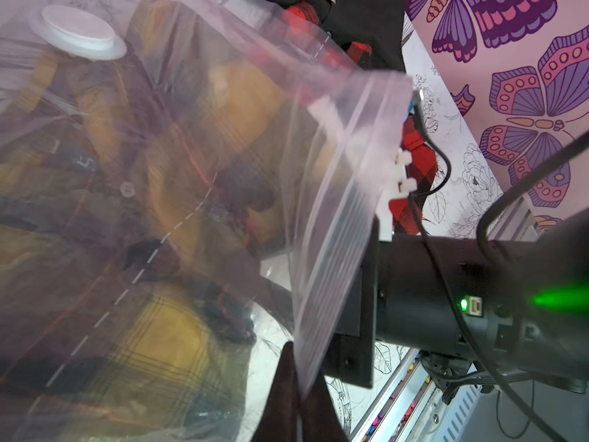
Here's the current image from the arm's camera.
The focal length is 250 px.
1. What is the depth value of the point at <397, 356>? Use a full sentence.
The estimated depth of the point at <397, 356> from the camera is 0.312 m.
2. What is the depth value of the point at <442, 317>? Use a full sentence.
The estimated depth of the point at <442, 317> from the camera is 0.114 m.
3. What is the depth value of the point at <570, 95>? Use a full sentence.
The estimated depth of the point at <570, 95> from the camera is 0.372 m.
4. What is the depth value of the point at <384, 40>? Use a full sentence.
The estimated depth of the point at <384, 40> from the camera is 0.362 m.
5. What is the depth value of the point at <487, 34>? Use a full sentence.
The estimated depth of the point at <487, 34> from the camera is 0.415 m.
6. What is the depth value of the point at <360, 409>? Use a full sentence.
The estimated depth of the point at <360, 409> from the camera is 0.281 m.
